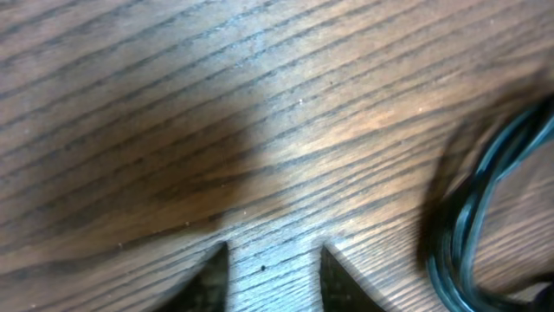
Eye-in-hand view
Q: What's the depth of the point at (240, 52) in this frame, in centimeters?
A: The distance between the camera and the point at (240, 52) comes out to 9.8 cm.
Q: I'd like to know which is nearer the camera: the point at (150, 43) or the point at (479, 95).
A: In this photo, of the point at (150, 43) and the point at (479, 95), the one closer to the camera is the point at (150, 43).
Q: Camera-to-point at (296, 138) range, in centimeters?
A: The z-distance from the camera to the point at (296, 138) is 10.9 cm.
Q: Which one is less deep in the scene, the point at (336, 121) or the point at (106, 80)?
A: Between the point at (106, 80) and the point at (336, 121), the nearer to the camera turns out to be the point at (106, 80).
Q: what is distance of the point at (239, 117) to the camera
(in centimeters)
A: Measured from the camera, the point at (239, 117) is 10.2 cm away.
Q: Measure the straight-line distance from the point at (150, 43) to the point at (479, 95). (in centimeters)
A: The 3D distance between the point at (150, 43) and the point at (479, 95) comes to 13.7 cm.
